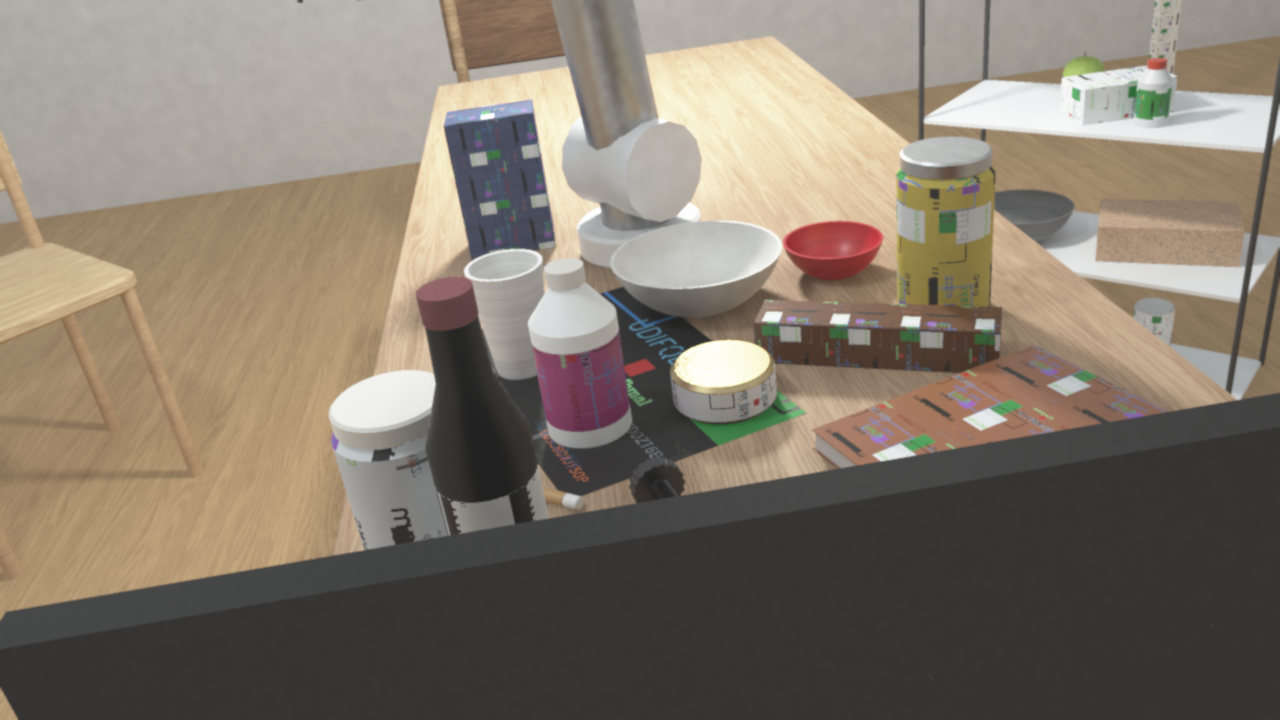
The real-world width of the bottle at (579,360) is close to 6.6 cm.
distance from the can at (723,382) to the bottle at (579,360) is roughly 11.7 cm
Comparing the box at (500,177) and the bottle at (579,360), the smaller distance from the camera belongs to the bottle.
A gripper closing on the can needs an opening of about 8.2 cm.
